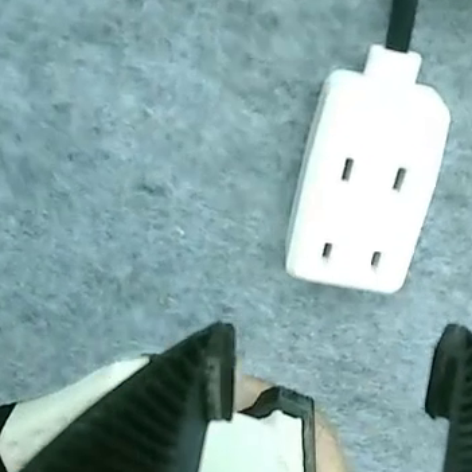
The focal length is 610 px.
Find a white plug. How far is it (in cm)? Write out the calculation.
Location: (378, 132)
Edges: (344, 285), (397, 52)
Size in pixels = sqrt((397 - 344)^2 + (285 - 52)^2) = 239 px
Physical size: about 5.6 cm
Depth = focal length * physical size / size in pixels = 610 * 5.6 / 239 = 14.3 cm
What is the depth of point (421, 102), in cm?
13.5
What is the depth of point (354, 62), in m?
0.143
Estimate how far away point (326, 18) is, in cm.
13.8
